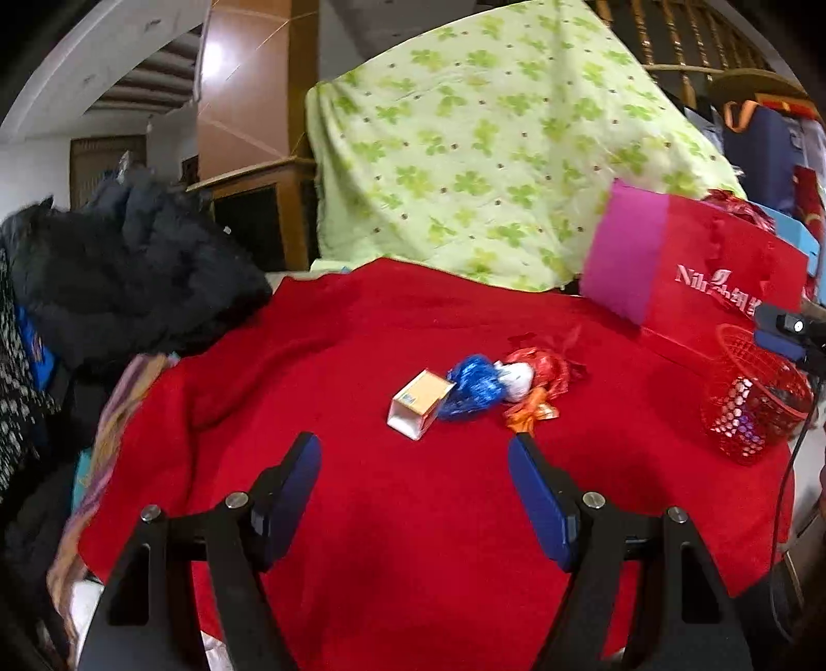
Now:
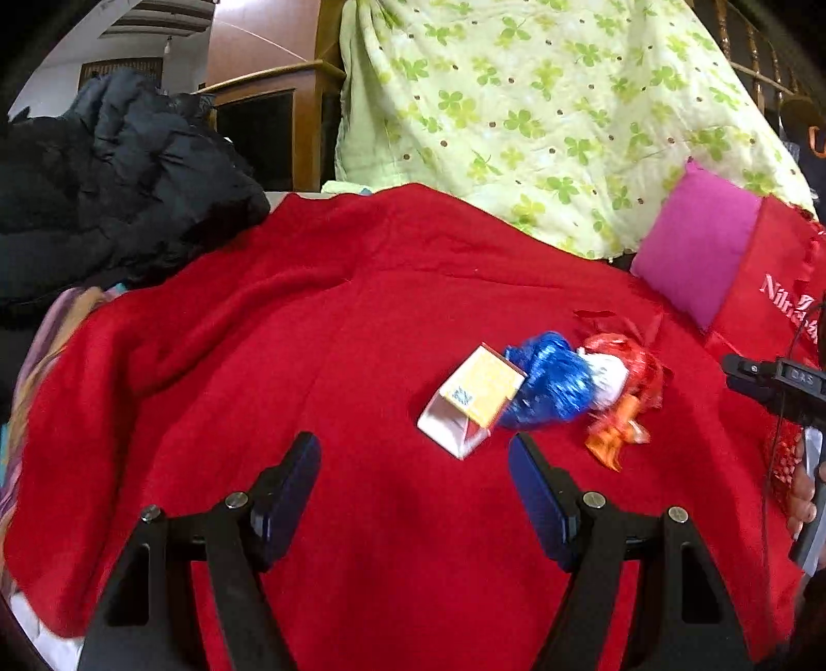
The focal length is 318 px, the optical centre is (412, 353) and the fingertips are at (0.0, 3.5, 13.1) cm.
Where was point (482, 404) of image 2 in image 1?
[421, 402]
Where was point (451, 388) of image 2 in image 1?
[401, 395]
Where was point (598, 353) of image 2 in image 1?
[513, 363]
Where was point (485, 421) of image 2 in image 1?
[423, 412]
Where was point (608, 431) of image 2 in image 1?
[519, 413]
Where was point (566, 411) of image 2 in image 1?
[481, 402]
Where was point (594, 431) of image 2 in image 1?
[509, 415]
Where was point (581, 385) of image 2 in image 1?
[489, 385]
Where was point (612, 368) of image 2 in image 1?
[517, 371]
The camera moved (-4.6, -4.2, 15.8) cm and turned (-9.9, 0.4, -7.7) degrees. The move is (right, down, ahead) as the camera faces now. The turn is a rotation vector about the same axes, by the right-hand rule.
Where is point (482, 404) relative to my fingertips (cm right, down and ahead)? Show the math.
Match in image 1: (421, 402)
Lens distortion: small
Without the rotation = (421, 402) rotated by (9.9, -0.4, 7.7) degrees = (416, 347)
Shift in x = 416 − 482 = -66 px
Pixels from centre = 416 − 412 = 4 px
Depth = (focal length × move right − pixels from centre × move ahead) ÷ shift = (318 × (-4.6) − 4 × 15.8) ÷ (-66) = (-1462.8 − 63.2) ÷ (-66) = -1526 ÷ (-66) = 23.1 cm
Right of the camera ≈ 5.2 cm
Down from the camera ≈ 3.8 cm
From the fingertips = (right, down, depth) − fingertips = (5.2, 3.8, 23.1) − (0.0, 3.5, 13.1) = (5.2, 0.3, 10.0) cm
Is that point where the fingertips would close? no
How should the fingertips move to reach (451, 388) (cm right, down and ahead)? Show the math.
Match in image 1: (401, 395)
Lens distortion: small
Without the rotation = (401, 395) rotated by (9.9, -0.4, 7.7) degrees = (397, 338)
Shift in x = 397 − 451 = -54 px
Pixels from centre = 397 − 412 = -15 px
Depth = (focal length × move right − pixels from centre × move ahead) ÷ shift = (318 × (-4.6) − (-15) × 15.8) ÷ (-54) = (-1462.8 − (-237)) ÷ (-54) = -1225.8 ÷ (-54) = 22.7 cm
Right of the camera = (x − centre x) × depth ÷ focal length = (451 − 412) × 22.7 ÷ 318 = 2.8 cm
Down from the camera = (y − centre y) × depth ÷ focal length = (388 − 353) × 22.7 ÷ 318 = 2.5 cm
From the fingertips = (right, down, depth) − fingertips = (2.8, 2.5, 22.7) − (0.0, 3.5, 13.1) = (2.8, -1.0, 9.6) cm
Is that point where the fingertips would close? no
